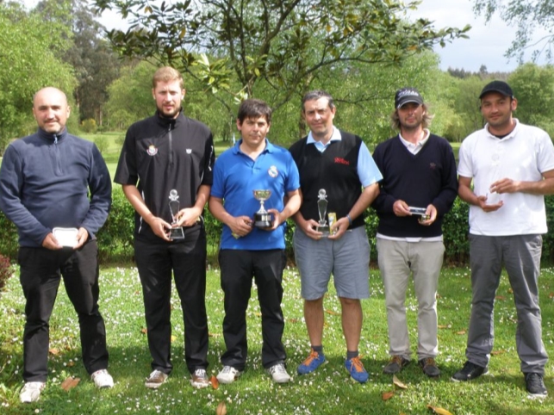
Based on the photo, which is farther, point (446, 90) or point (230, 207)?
point (446, 90)

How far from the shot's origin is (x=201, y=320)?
4659 mm

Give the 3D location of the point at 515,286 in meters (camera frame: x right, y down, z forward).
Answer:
(1.96, 0.65, 4.45)

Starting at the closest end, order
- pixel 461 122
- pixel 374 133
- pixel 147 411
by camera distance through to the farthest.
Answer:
1. pixel 147 411
2. pixel 374 133
3. pixel 461 122

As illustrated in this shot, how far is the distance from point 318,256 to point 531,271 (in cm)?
173

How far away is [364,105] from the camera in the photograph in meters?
15.1

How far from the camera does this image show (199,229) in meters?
4.55

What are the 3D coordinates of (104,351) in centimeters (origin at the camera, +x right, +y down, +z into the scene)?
(-149, 125, 474)

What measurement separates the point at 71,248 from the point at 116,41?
3.51 metres

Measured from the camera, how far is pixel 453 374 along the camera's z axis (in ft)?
15.3

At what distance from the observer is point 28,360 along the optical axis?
4399mm

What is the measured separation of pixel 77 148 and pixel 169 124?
77 cm

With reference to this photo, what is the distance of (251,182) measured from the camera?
4474mm

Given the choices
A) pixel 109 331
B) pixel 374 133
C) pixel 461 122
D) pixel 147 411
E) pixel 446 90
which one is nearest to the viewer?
pixel 147 411

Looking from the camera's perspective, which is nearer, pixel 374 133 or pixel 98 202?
pixel 98 202

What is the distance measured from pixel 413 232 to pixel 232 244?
1.52 m

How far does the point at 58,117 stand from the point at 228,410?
2.64 m

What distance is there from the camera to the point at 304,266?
15.5ft

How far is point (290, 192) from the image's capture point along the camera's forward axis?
457cm

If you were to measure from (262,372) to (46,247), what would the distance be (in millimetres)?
2072

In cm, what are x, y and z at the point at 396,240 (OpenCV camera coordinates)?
(102, 28, 463)

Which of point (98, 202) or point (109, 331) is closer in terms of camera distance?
point (98, 202)

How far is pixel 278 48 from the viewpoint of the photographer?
7.65 m
